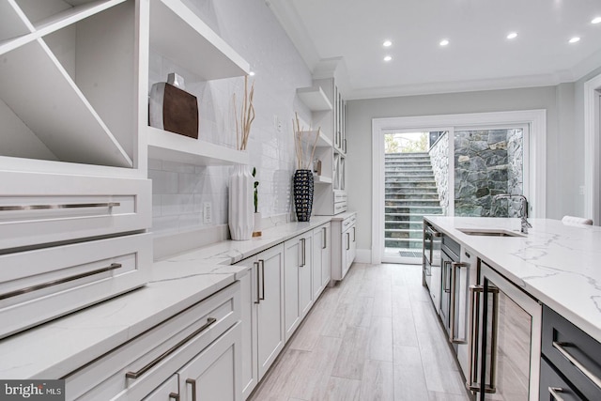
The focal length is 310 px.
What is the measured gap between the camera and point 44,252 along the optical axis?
674 mm

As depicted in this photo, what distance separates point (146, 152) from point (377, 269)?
4214 millimetres

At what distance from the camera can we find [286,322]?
211cm

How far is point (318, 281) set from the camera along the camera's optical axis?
3.08 m

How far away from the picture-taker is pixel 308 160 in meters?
3.84

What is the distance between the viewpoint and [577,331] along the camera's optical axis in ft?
2.44

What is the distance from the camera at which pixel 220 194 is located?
192 cm

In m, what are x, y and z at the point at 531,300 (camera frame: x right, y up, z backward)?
(0.74, -0.32, -0.99)

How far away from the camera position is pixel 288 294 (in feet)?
7.02

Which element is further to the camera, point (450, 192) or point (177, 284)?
point (450, 192)

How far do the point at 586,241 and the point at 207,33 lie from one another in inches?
89.6

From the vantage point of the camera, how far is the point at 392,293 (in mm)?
3533

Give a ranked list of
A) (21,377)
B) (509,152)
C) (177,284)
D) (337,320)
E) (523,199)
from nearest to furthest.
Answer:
1. (21,377)
2. (177,284)
3. (523,199)
4. (337,320)
5. (509,152)

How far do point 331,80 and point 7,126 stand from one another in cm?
378

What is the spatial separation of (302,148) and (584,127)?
381cm

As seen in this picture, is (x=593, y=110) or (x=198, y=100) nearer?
(x=198, y=100)

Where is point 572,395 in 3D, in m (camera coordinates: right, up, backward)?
(0.66, -0.47, -0.75)

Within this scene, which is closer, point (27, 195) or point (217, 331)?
point (27, 195)

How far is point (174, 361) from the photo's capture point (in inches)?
31.7

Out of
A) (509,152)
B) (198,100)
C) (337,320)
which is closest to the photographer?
(198,100)

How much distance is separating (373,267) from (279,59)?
334 centimetres

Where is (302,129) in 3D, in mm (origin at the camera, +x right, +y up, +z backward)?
(27, 830, -3627)

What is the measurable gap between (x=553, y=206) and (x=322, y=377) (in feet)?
15.0
